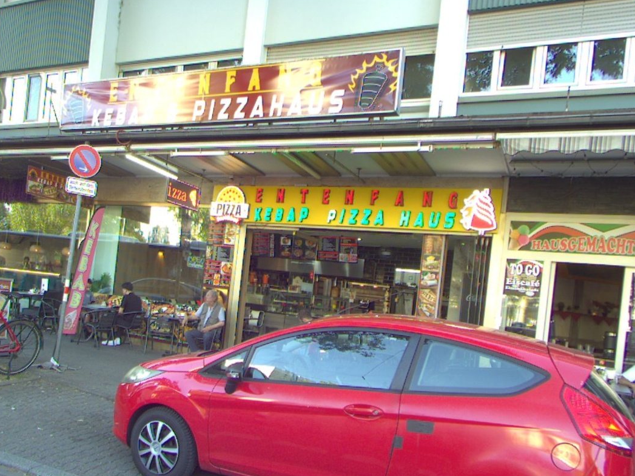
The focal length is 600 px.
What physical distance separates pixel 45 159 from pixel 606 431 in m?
10.7

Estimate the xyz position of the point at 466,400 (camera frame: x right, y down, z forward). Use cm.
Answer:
(90, 96, 378)

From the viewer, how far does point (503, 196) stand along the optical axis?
944 centimetres

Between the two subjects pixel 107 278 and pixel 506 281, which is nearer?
pixel 506 281

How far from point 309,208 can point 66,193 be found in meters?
5.01

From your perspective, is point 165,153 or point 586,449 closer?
point 586,449

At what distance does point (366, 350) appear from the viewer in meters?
4.19

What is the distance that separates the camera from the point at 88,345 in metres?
10.6

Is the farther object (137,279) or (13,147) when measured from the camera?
(137,279)

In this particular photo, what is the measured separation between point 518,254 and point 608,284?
5926 mm

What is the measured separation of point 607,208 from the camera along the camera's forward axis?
8933 millimetres

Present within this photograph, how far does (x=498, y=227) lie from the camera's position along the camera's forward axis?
933 centimetres

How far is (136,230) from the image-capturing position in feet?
42.9

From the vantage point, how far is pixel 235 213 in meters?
11.0

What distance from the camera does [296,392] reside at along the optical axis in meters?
4.04

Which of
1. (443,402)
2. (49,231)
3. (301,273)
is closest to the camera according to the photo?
(443,402)

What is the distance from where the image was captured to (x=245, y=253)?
11.0 metres

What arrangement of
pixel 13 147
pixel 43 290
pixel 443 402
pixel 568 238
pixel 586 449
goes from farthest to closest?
pixel 43 290
pixel 13 147
pixel 568 238
pixel 443 402
pixel 586 449

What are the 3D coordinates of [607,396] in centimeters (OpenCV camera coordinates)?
(167, 90, 372)

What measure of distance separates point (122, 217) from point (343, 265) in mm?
5710

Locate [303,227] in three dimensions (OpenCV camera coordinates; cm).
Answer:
(-28, -18, 1054)

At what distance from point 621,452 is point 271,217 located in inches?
305

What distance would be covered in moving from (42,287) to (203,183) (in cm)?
574
